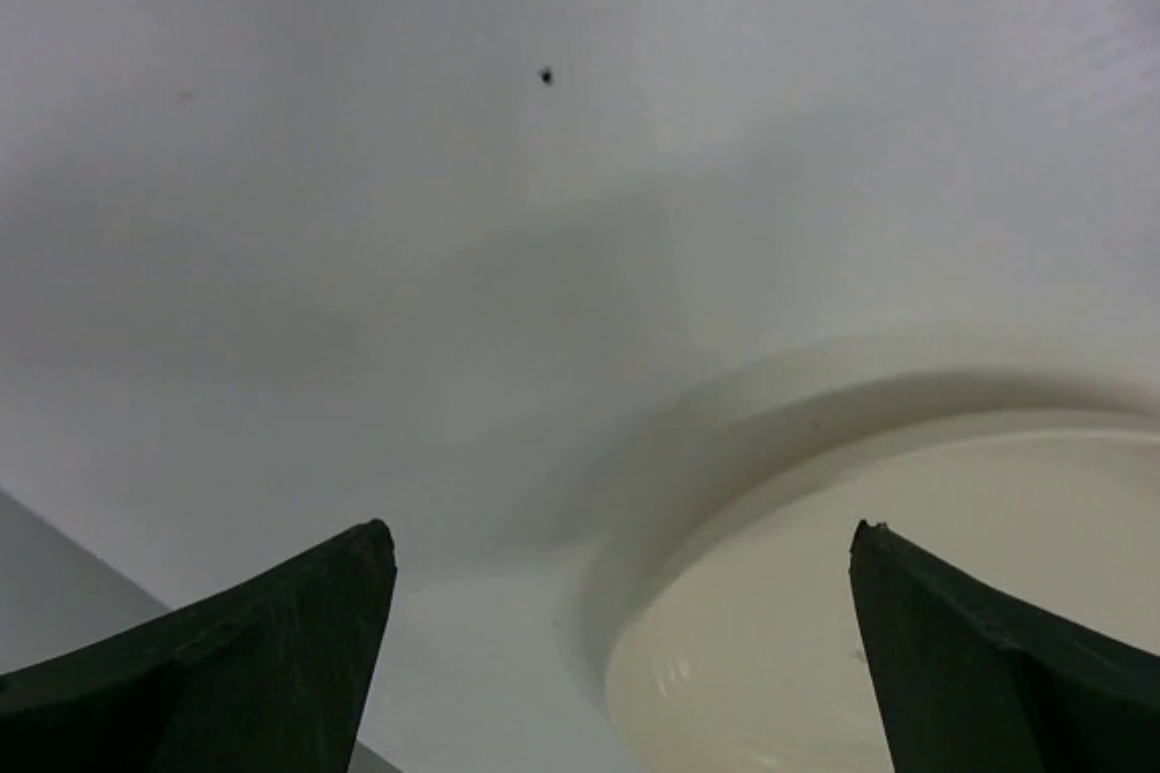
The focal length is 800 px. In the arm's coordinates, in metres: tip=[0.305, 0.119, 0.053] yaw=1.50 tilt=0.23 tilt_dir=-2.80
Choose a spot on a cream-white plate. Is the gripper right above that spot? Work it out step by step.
Cream-white plate: at (1148, 531)
Spot straight below the gripper: (643, 404)
Gap right in the picture ≈ 0.133 m
Gap up in the picture ≈ -0.039 m
Picture right, in the arm's axes = (cos(yaw), sin(yaw)) = (cos(1.50), sin(1.50)) = (0.071, 0.997)
Picture up, in the arm's axes = (-sin(yaw), cos(yaw)) = (-0.997, 0.071)
Move = gap right × picture right + gap up × picture up = 0.133 × (0.071, 0.997) + (-0.039) × (-0.997, 0.071) = (0.048, 0.130) m
Target = tip + move = (0.305, 0.119) + (0.048, 0.130) = (0.353, 0.249) m
Distance to move = √(0.048² + 0.130²) = 0.139 m
Lined up (within 0.02 m)? 0.139 ≥ 0.02, so no
